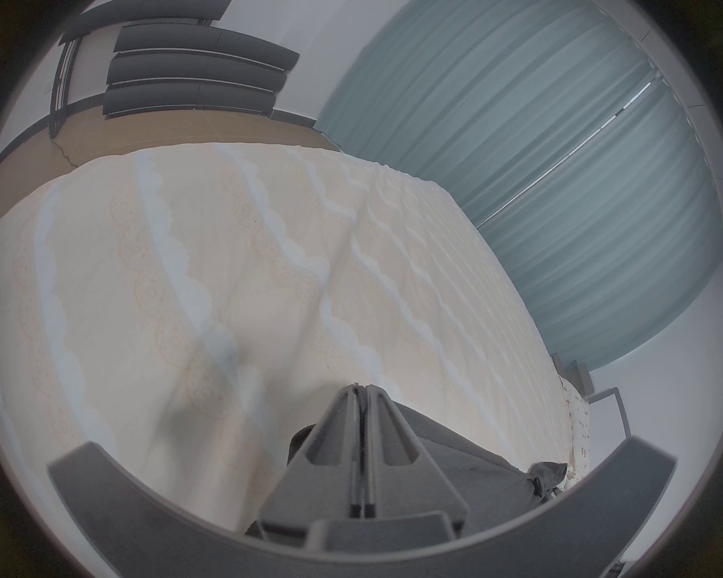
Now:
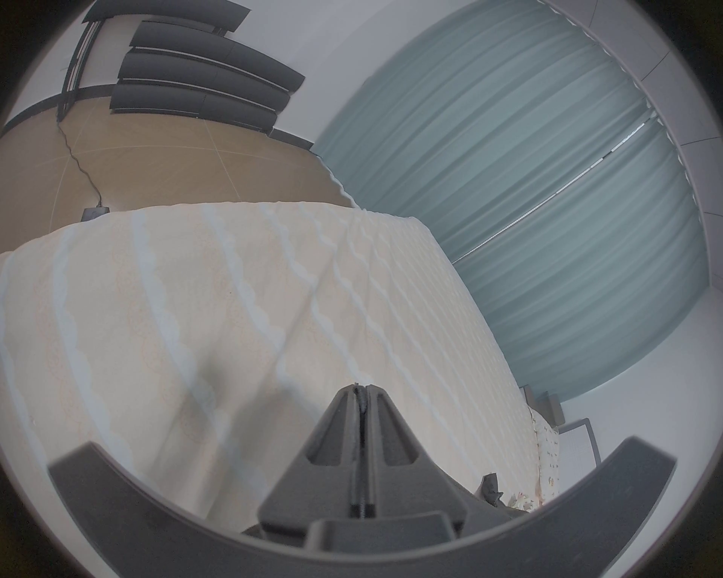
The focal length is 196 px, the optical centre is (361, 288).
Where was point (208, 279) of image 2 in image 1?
[227, 205]
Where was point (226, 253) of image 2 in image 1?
[248, 181]
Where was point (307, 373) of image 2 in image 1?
[358, 316]
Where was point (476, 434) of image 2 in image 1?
[524, 396]
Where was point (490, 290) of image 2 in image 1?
[515, 254]
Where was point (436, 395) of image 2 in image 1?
[488, 351]
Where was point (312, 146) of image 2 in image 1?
[315, 123]
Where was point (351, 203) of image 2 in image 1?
hidden
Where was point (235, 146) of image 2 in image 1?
[238, 131]
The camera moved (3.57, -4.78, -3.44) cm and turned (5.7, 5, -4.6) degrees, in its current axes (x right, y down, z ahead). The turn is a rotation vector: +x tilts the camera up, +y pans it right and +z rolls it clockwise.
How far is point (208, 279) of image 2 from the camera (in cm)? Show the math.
In image 1: (227, 205)
Lens distortion: too large to triangulate
Depth ≈ 14.9 cm
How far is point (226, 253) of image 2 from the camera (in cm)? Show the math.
In image 1: (248, 181)
Lens distortion: too large to triangulate
Depth ≈ 17.2 cm
